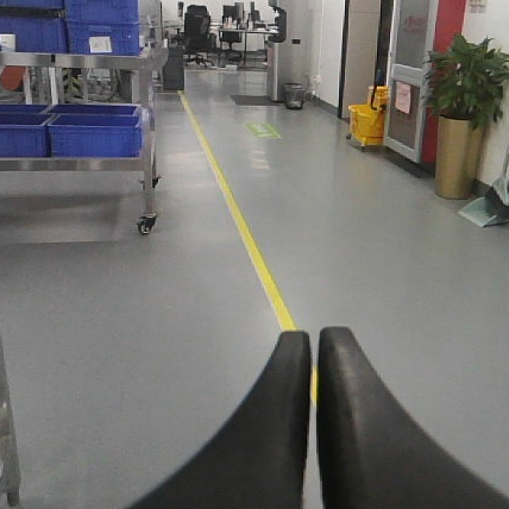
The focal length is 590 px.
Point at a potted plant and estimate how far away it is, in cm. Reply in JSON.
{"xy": [467, 75], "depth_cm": 355.6}
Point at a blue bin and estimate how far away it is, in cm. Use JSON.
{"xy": [76, 134], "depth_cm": 278.6}
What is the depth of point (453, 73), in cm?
369.6
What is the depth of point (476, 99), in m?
3.57
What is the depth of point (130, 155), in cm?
287.1
